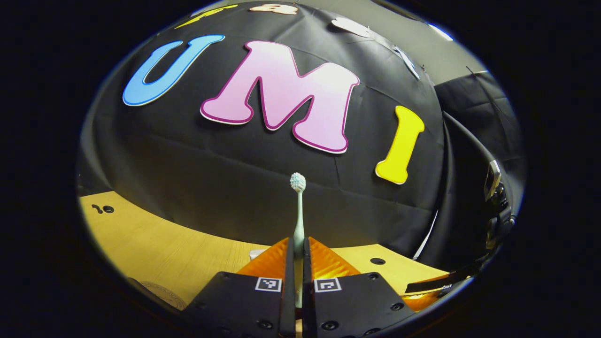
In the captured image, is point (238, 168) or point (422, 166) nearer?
point (238, 168)

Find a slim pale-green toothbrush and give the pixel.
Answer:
[298,211]

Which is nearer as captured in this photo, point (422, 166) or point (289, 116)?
point (289, 116)

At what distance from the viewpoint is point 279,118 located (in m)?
0.310

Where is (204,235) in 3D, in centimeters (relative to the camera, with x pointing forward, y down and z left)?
(30.4, 19.0, 25.2)

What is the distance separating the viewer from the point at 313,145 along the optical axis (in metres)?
0.344

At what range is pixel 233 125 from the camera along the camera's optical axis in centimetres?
28.3

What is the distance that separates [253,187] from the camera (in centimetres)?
32.2

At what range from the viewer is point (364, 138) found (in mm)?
383

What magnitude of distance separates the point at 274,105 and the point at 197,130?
7.13 inches

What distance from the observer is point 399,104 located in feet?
1.338

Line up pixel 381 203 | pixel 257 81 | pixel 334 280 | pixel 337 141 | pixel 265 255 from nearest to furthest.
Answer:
pixel 334 280 < pixel 265 255 < pixel 257 81 < pixel 337 141 < pixel 381 203

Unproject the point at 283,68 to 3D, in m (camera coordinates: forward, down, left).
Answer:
(0.285, -0.291, 0.039)

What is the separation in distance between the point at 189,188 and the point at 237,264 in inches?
8.54

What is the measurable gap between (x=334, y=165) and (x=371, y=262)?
34.3 cm

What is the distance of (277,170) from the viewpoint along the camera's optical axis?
1.085ft

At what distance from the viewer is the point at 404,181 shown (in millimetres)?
451

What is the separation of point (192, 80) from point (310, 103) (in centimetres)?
30.4
